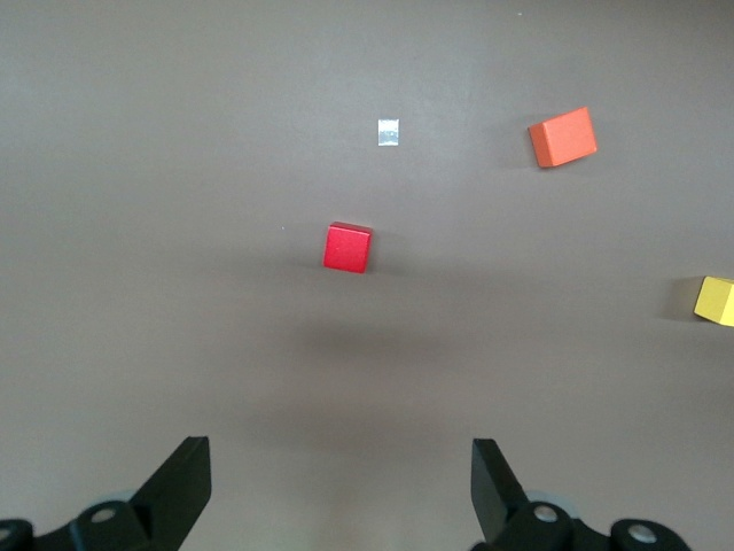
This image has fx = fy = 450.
If a tape measure were stretched from the small matte deep red cube at pixel column 348, row 240 to the red block at pixel column 564, row 138, which way would it unroll in the image, left or right? right
As a shutter curtain closes across the frame starting from the right, which is hidden last, the small matte deep red cube at pixel column 348, row 240 or the red block at pixel column 564, row 138? the small matte deep red cube
Would tapping the yellow cube at pixel column 715, row 304 from the right move it closer to the middle of the image? yes
